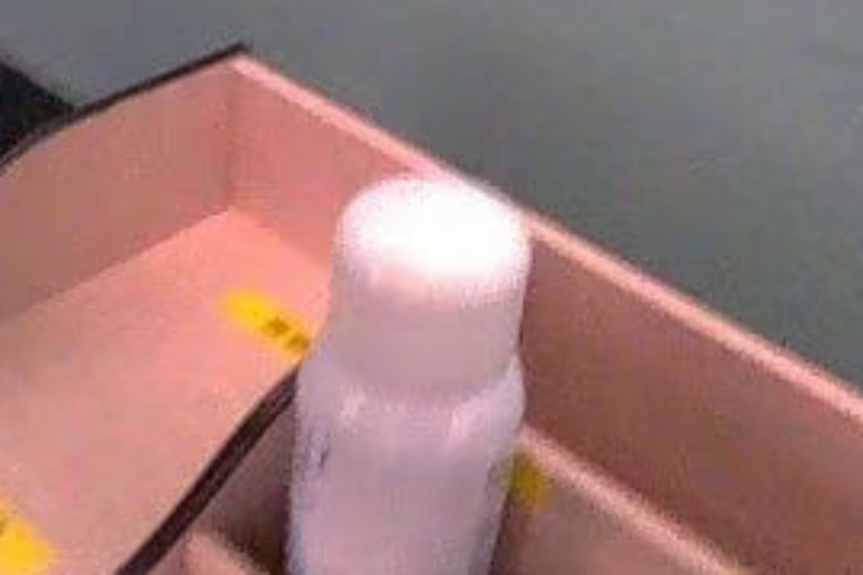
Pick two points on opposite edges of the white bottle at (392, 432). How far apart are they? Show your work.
Physical size ≈ 4.1 cm
Endpoints: (298, 412), (511, 458)
Apparent size = √((511 − 298)² + (458 − 412)²) = 218 px
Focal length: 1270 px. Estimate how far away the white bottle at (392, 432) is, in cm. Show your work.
Distance = focal length × physical size ÷ apparent size = 1270 × 4.1 ÷ 218 = 23.9 cm
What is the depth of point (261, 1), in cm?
49.7
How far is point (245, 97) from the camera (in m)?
0.38
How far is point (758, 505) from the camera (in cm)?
29.8
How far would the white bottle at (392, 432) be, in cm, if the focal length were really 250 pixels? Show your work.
Distance = focal length × physical size ÷ apparent size = 250 × 4.1 ÷ 218 = 4.7 cm
